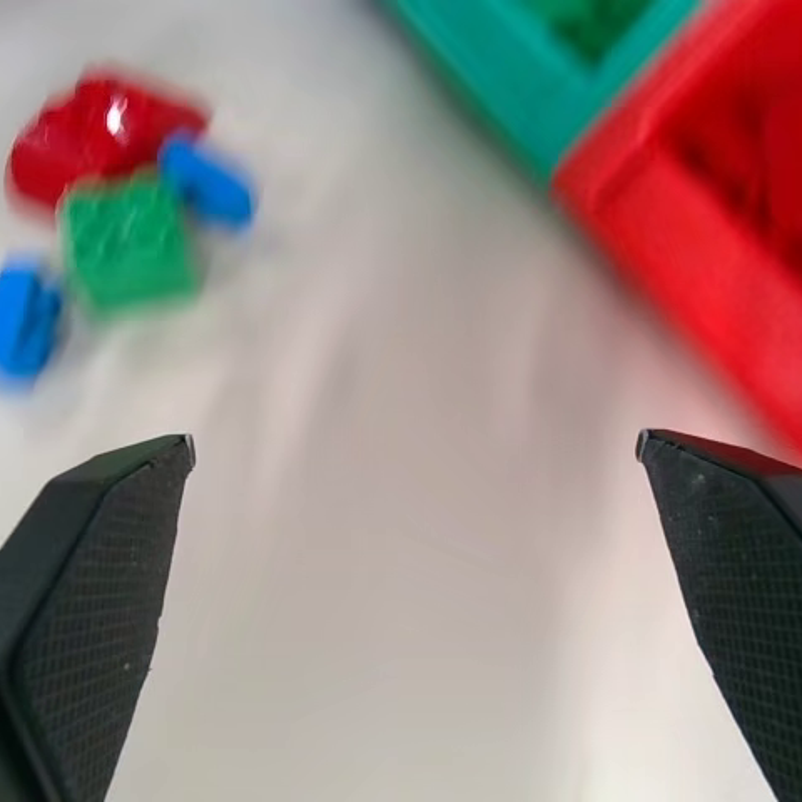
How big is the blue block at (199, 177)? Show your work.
Real span ≈ 3.3 cm
Opposite edges: (161, 148), (251, 217)
Span in the image = sqrt((251 - 161)^2 + (217 - 148)^2) = 113 px
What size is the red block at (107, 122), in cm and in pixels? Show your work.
Real span ≈ 5.5 cm
Opposite edges: (8, 185), (164, 88)
Span in the image = sqrt((164 - 8)^2 + (185 - 88)^2) = 184 px
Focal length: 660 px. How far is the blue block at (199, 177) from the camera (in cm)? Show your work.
Distance from the camera = focal length * real span / span in the image = 660 * 3.3 / 113 = 19.3 cm
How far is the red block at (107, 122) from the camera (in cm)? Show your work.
Distance from the camera = focal length * real span / span in the image = 660 * 5.5 / 184 = 19.7 cm
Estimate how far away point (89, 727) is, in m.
0.066
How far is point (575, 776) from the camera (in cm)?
14.3
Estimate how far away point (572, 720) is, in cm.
14.9
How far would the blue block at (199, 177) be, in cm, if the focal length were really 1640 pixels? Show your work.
Distance from the camera = focal length * real span / span in the image = 1640 * 3.3 / 113 = 47.9 cm
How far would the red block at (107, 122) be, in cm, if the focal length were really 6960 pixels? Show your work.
Distance from the camera = focal length * real span / span in the image = 6960 * 5.5 / 184 = 208.0 cm
